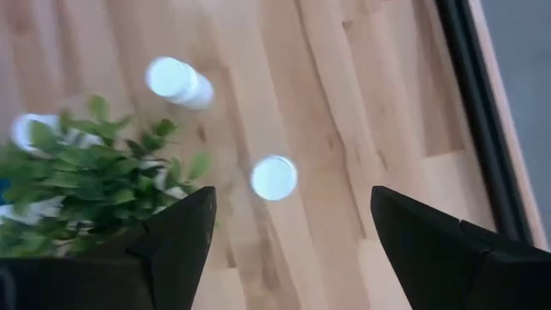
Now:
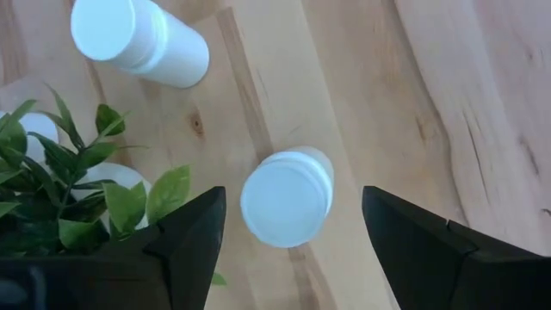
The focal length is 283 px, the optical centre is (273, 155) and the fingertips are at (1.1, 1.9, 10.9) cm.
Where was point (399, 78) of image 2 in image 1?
[320, 114]
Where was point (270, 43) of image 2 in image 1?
[251, 89]
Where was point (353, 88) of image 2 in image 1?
[295, 118]
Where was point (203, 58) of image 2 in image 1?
[210, 95]
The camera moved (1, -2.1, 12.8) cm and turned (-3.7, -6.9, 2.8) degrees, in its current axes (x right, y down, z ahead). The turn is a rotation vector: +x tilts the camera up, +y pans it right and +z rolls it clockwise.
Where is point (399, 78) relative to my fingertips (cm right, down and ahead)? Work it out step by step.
Match in image 1: (320, 114)
Lens distortion: small
With the camera's turn undone = (320, 114) rotated by (3.7, 6.9, -2.8) degrees = (354, 91)
Disparity in x = 354 - 399 = -45 px
Pixels from centre = 354 - 273 = 81 px
Depth = (focal length * move right - pixels from centre * move ahead) / disparity = (283 * 1 - 81 * 12.8) / (-45) = (283 - 1036.8) / (-45) = -753.8 / (-45) = 16.8 cm
Right of the camera = (x - centre x) * depth / focal length = (399 - 273) * 16.8 / 283 = 7.5 cm
Down from the camera = (y - centre y) * depth / focal length = (78 - 155) * 16.8 / 283 = -4.6 cm
Offset = (right, down, depth) - fingertips = (7.5, -4.6, 16.8) - (1.1, 1.9, 10.9) = (6.4, -6.5, 5.9) cm
Between the fingers? no
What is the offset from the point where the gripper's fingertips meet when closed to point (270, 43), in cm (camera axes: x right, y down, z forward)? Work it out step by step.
Match in image 1: (251, 89)
Lens distortion: small
With the camera's turn undone = (251, 89) rotated by (3.7, 6.9, -2.8) degrees = (281, 70)
Disparity in y = 70 - 43 = 27 px
Pixels from centre = 70 - 155 = -85 px
Depth = (focal length * move down - pixels from centre * move ahead) / disparity = (283 * (-2.1) - (-85) * 12.8) / 27 = (-594.3 - (-1088)) / 27 = 493.7 / 27 = 18.3 cm
Right of the camera = (x - centre x) * depth / focal length = (270 - 273) * 18.3 / 283 = -0.2 cm
Down from the camera = (y - centre y) * depth / focal length = (43 - 155) * 18.3 / 283 = -7.2 cm
Offset = (right, down, depth) - fingertips = (-0.2, -7.2, 18.3) - (1.1, 1.9, 10.9) = (-1.3, -9.1, 7.4) cm
Between the fingers? no
